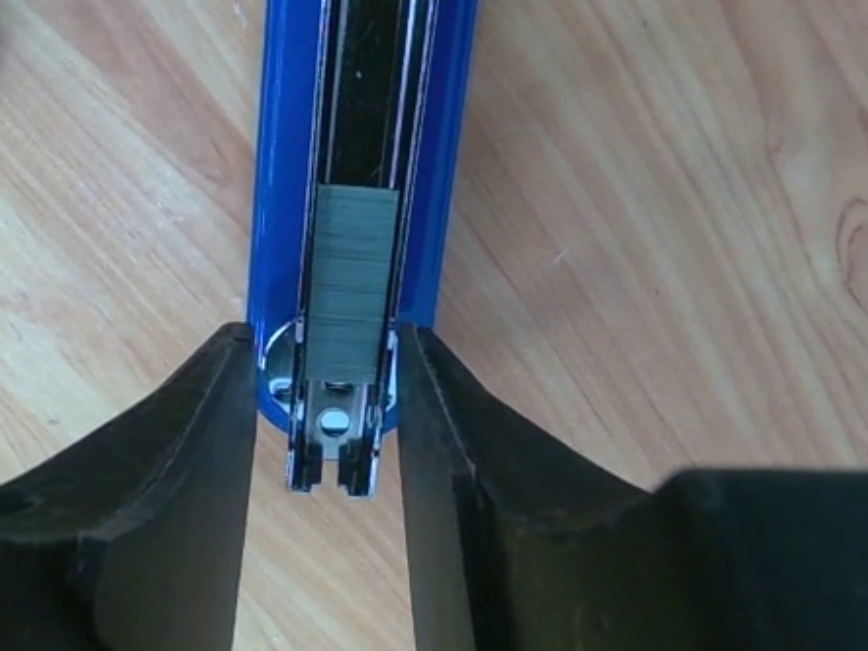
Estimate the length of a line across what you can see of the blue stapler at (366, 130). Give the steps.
Real span ≈ 3.1 cm
Edges: (260, 119), (457, 140)
Apparent span = √((457 − 260)² + (140 − 119)²) = 198 px
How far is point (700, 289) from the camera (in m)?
0.164
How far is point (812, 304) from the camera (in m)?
0.165
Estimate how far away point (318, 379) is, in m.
0.142
